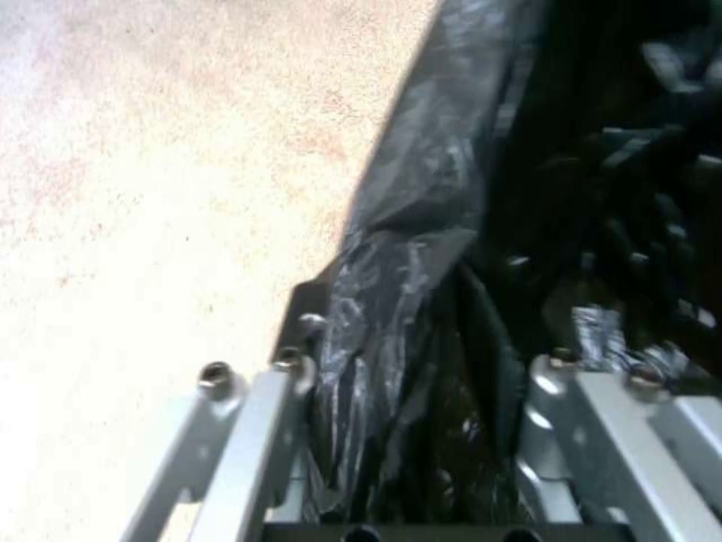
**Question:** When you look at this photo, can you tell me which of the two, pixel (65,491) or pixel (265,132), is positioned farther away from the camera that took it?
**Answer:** Pixel (265,132).

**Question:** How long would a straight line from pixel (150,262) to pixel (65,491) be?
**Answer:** ~6.5in.

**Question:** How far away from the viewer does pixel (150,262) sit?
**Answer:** ~14.9in.

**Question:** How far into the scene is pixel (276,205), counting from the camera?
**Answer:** ~15.1in.

